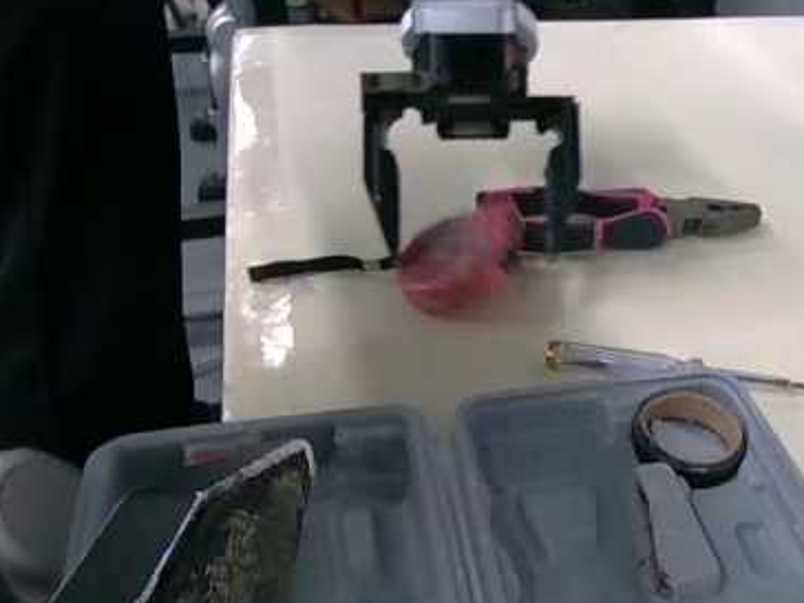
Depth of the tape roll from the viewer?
34.1 centimeters
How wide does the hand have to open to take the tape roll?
4.2 centimeters
